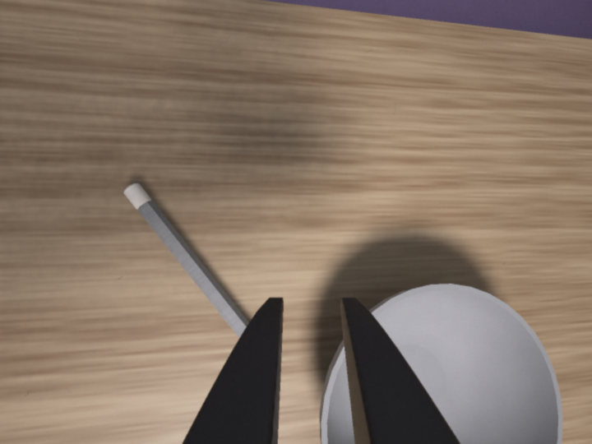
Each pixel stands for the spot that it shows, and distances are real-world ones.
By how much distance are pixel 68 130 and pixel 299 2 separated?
1195mm

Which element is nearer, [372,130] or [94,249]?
[94,249]

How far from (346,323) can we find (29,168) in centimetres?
20.8

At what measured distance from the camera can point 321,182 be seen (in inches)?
8.89

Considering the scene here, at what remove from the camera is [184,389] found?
0.640 feet

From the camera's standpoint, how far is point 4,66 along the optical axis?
7.74 inches

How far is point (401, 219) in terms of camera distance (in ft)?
0.768

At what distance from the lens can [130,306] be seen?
0.195 metres

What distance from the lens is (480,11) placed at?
4.236 feet

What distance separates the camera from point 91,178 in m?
0.199

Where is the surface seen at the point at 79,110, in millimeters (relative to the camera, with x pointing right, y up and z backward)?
(-133, 68, -202)

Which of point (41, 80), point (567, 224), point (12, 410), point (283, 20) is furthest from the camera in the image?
point (567, 224)

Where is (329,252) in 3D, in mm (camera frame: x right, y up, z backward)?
(22, -20, -221)

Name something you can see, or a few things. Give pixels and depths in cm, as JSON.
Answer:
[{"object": "pencil", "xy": [187, 258], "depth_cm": 19.5}, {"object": "bowl", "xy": [461, 367], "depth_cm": 22.3}]

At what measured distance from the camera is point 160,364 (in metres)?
0.194

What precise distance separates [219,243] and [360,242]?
9.5 centimetres

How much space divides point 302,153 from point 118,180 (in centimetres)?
11.7

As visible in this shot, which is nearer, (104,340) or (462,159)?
(104,340)
